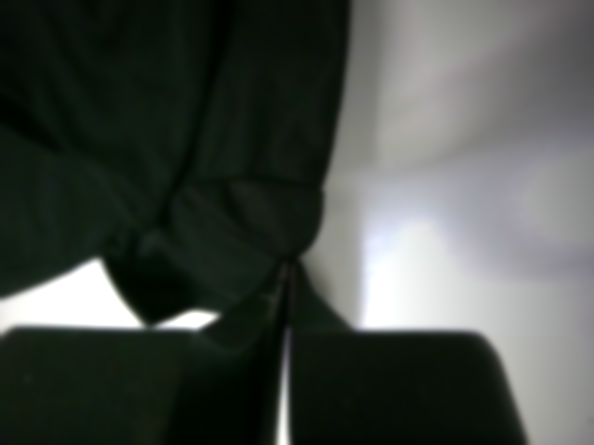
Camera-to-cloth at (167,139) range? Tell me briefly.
Around 0.205 m.

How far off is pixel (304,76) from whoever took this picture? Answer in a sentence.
Pixel (304,76) sits about 0.169 m away.

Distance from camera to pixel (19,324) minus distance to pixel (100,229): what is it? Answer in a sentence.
My estimate is 0.093 m.

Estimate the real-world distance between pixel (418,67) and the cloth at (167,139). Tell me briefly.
Somewhere around 0.137 m.

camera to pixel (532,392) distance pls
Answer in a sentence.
The depth is 0.203 m.

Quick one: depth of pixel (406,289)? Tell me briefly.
Depth: 0.201 m.

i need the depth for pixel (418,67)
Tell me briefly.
0.156 m, roughly.

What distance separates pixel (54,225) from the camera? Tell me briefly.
Approximately 0.255 m.

